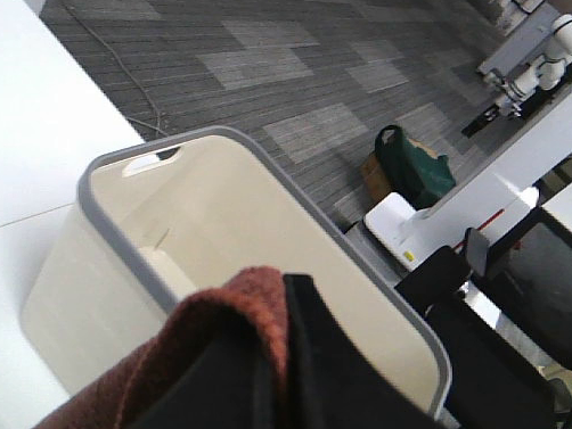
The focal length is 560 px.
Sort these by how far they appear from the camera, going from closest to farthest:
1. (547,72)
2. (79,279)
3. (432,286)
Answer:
(79,279)
(432,286)
(547,72)

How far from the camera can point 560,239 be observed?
170.7 centimetres

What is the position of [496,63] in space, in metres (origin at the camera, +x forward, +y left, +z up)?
(6.115, -2.296, 1.658)

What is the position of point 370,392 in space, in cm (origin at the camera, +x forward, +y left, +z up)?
(7.8, -1.1, -2.3)

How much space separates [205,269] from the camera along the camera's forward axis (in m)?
0.722

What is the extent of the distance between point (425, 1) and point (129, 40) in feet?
16.770

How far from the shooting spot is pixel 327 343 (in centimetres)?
9.1

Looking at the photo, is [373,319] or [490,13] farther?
[490,13]

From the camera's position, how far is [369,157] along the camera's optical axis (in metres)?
2.877

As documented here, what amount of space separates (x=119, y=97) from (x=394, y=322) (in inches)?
70.47

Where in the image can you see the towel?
(197,347)

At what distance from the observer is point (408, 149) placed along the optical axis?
8.655 ft

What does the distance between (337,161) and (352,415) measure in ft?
9.306

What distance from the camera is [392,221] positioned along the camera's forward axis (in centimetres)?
230.2

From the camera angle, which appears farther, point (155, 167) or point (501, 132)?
point (501, 132)

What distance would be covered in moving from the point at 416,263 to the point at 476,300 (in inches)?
13.10

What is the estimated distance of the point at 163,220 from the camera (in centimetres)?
70.3

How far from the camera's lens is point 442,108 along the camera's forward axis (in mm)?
4516
